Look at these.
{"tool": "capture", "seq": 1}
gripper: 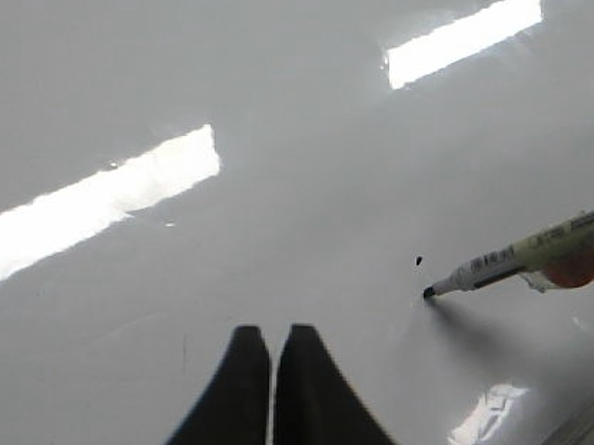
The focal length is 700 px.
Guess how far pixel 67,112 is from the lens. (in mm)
336 millimeters
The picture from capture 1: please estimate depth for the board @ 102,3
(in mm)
374 millimeters
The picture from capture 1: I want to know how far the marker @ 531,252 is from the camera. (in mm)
329 millimeters
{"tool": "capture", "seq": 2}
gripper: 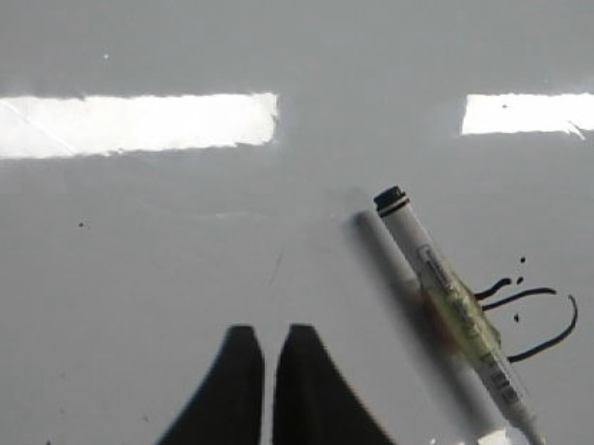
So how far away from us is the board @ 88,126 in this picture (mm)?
263 millimeters
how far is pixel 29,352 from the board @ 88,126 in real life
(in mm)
84 millimeters
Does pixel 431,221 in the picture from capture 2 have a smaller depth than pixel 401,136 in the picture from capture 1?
yes
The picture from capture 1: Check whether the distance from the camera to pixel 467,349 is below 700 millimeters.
yes
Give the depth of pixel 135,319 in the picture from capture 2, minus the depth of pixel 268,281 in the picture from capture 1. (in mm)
-84 millimeters
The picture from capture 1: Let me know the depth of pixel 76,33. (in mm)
358 millimeters
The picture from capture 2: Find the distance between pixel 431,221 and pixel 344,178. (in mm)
52 millimeters
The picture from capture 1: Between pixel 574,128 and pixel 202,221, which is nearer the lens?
pixel 202,221
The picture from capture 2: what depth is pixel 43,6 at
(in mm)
264 millimeters
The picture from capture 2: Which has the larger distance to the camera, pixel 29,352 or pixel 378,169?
pixel 378,169
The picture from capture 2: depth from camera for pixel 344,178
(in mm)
321 millimeters
